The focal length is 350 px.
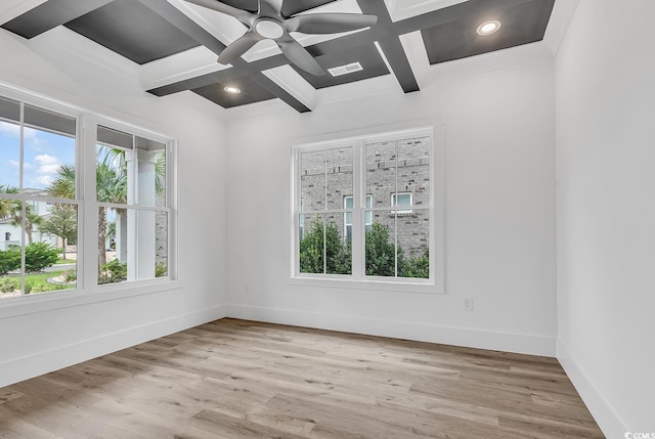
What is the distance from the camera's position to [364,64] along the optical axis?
12.0ft

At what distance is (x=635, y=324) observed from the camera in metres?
1.66

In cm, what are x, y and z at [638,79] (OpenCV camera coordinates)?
(146, -66, 162)

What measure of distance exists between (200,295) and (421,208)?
9.92ft

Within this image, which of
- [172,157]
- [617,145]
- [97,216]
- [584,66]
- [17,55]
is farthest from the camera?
[172,157]

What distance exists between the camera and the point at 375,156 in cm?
423

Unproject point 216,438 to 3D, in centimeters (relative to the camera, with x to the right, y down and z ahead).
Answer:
(-64, 127, 201)

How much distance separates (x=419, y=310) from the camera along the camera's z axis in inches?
150

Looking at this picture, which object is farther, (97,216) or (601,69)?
(97,216)

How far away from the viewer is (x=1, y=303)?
2.72 m

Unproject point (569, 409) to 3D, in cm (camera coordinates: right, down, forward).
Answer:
(160, 126, 228)

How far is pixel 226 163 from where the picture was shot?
5016 millimetres

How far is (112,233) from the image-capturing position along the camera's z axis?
3.62m

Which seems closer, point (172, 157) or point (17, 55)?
point (17, 55)

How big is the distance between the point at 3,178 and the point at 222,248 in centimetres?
250

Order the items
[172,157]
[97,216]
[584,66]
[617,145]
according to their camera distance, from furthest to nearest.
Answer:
[172,157] > [97,216] > [584,66] > [617,145]

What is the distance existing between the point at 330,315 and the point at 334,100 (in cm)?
267

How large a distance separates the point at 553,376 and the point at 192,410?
2779 mm

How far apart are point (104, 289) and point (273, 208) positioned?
2.11 m

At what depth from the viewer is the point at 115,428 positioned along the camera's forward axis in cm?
211

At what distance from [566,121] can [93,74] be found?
4303mm

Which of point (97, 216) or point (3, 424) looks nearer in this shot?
point (3, 424)

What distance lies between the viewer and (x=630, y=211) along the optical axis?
170cm
